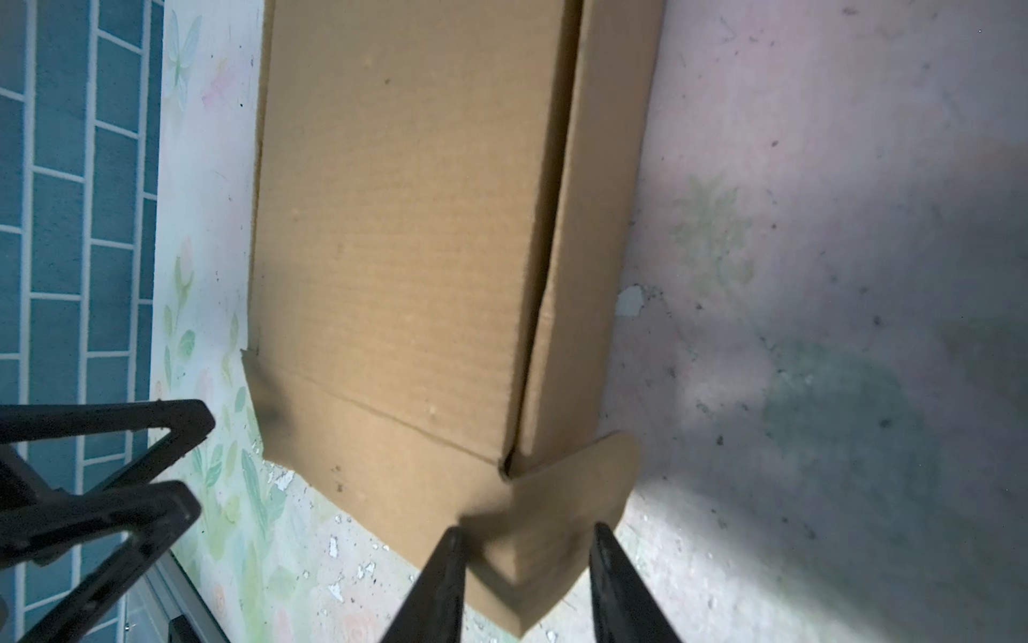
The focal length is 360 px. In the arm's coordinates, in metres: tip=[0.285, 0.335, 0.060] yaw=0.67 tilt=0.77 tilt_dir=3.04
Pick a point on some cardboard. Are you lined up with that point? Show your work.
Cardboard: pixel (455, 119)
Going straight down, the gripper lands at: (518, 544)
Offset right in the image ~ -0.009 m
Offset up in the image ~ 0.101 m
Image right, in the arm's axes = (cos(yaw), sin(yaw)) = (cos(0.67), sin(0.67)) = (0.784, 0.621)
Image up, in the arm's axes = (-sin(yaw), cos(yaw)) = (-0.621, 0.784)
Move = offset right * image right + offset up * image up = -0.009 * (0.784, 0.621) + 0.101 * (-0.621, 0.784) = (-0.070, 0.074) m
Goal = tip + move = (0.285, 0.335) + (-0.070, 0.074) = (0.215, 0.409) m
Length of the move = sqrt((-0.070)**2 + 0.074**2) = 0.102 m
Lined up (within 0.02 m)? 0.102 >= 0.02, so no
